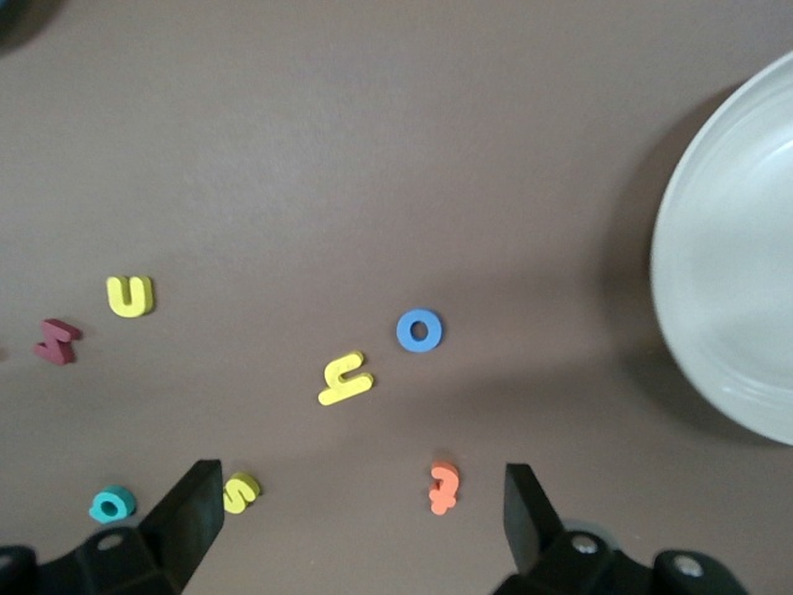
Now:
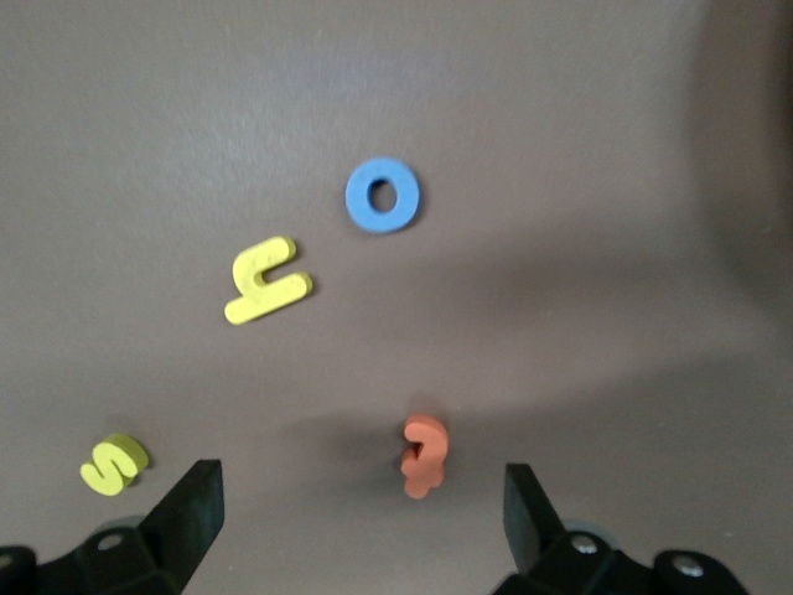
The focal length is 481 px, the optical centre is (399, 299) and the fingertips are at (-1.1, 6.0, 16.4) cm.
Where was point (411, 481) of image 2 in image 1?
[435, 503]
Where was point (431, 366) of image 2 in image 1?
[448, 431]
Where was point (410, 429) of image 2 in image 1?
[435, 470]
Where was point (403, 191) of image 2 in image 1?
[432, 329]
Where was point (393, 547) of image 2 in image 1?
[422, 546]
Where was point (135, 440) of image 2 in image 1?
[251, 476]
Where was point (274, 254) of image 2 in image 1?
[351, 364]
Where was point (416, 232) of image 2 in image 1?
[439, 353]
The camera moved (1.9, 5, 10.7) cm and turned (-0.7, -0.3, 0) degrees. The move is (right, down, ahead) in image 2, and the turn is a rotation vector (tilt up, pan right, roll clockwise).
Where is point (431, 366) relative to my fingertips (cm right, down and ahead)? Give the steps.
Same point in image 1: (448, 431)
Lens distortion: small
Corrected for the turn = (448, 431) rotated by (0.7, 0.3, 0) degrees = (450, 425)
Disparity in y = 425 − 366 = 59 px
Pixels from centre = 425 − 299 = 126 px
Depth = (focal length × move down − pixels from centre × move ahead) ÷ disparity = (481 × 5 − 126 × 10.7) ÷ 59 = (2405 − 1348.2) ÷ 59 = 1056.8 ÷ 59 = 17.9 cm
Right of the camera = (x − centre x) × depth ÷ focal length = (431 − 399) × 17.9 ÷ 481 = 1.2 cm
Down from the camera = (y − centre y) × depth ÷ focal length = (366 − 299) × 17.9 ÷ 481 = 2.5 cm
Offset = (right, down, depth) − fingertips = (1.2, 2.5, 17.9) − (-1.1, 6.0, 16.4) = (2.3, -3.5, 1.5) cm
Would closing now pinch that exact spot? no
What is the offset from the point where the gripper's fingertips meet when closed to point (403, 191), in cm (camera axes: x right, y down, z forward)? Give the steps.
Same point in image 1: (432, 329)
Lens distortion: small
Corrected for the turn = (432, 329) rotated by (0.7, 0.3, 0) degrees = (435, 323)
Disparity in y = 323 − 191 = 132 px
Pixels from centre = 323 − 299 = 24 px
Depth = (focal length × move down − pixels from centre × move ahead) ÷ disparity = (481 × 5 − 24 × 10.7) ÷ 132 = (2405 − 256.8) ÷ 132 = 2148.2 ÷ 132 = 16.3 cm
Right of the camera = (x − centre x) × depth ÷ focal length = (403 − 399) × 16.3 ÷ 481 = 0.1 cm
Down from the camera = (y − centre y) × depth ÷ focal length = (191 − 299) × 16.3 ÷ 481 = -3.7 cm
Offset = (right, down, depth) − fingertips = (0.1, -3.7, 16.3) − (-1.1, 6.0, 16.4) = (1.2, -9.7, -0.1) cm
Would closing now pinch that exact spot? no
